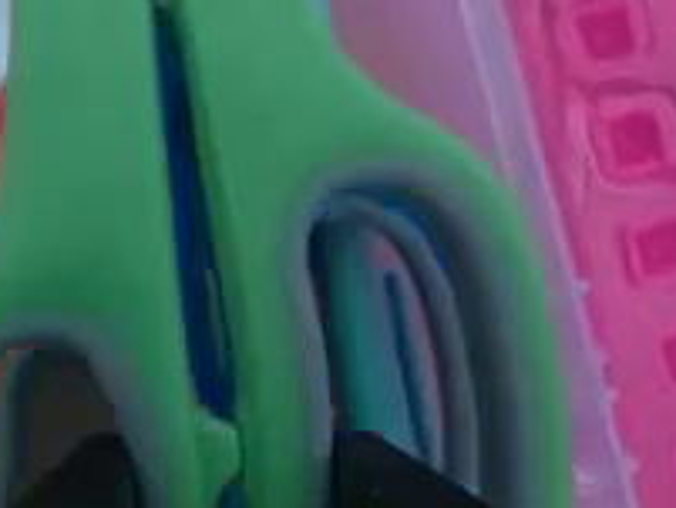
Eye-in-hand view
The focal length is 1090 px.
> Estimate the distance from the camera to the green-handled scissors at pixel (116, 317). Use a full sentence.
The green-handled scissors at pixel (116, 317) appear at a camera distance of 9.5 centimeters.
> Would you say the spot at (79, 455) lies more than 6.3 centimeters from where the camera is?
yes
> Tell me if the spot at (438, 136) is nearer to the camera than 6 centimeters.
no
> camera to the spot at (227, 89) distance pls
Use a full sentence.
The camera is separated from the spot at (227, 89) by 9.8 centimeters.
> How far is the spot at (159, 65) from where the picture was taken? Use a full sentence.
The distance between the lens and the spot at (159, 65) is 9.9 centimeters.
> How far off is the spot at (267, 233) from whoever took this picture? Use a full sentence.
The camera's distance to the spot at (267, 233) comes out to 9.9 centimeters.
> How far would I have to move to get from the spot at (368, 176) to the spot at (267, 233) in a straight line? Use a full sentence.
The straight-line distance between the spot at (368, 176) and the spot at (267, 233) is 1.1 centimeters.
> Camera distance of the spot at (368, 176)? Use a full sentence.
The estimated depth of the spot at (368, 176) from the camera is 10.2 centimeters.
